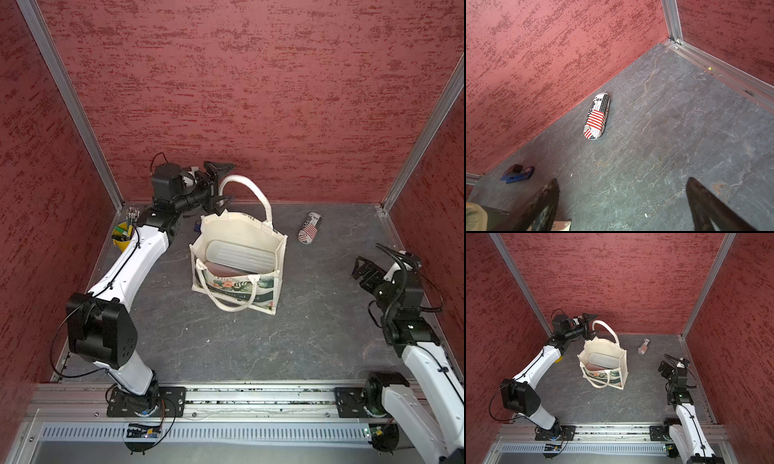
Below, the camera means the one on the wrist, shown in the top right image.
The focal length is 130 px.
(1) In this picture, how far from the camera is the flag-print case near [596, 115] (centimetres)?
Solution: 40.3
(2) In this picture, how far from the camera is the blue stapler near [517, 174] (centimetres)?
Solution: 45.6
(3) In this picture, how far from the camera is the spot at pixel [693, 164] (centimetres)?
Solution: 23.9
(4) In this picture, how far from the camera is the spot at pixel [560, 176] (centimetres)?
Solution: 39.7
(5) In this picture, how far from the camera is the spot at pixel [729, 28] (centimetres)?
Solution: 29.5
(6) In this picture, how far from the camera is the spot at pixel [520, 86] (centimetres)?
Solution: 47.8
